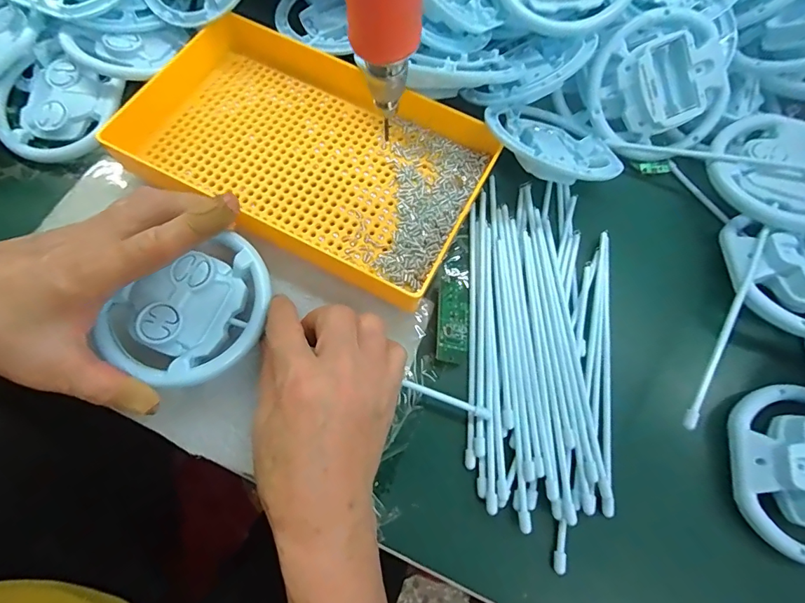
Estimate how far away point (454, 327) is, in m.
0.291
